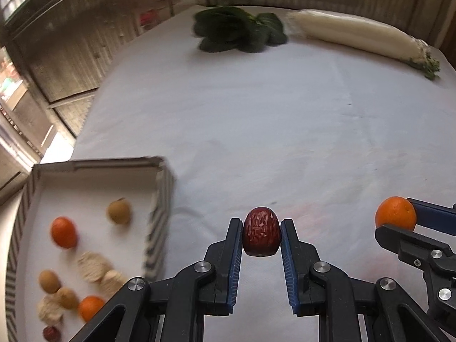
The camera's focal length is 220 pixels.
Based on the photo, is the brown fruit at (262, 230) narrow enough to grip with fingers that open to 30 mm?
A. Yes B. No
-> A
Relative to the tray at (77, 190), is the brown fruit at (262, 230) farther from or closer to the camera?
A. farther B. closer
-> B
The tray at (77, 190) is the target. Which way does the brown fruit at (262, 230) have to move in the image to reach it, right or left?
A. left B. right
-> A
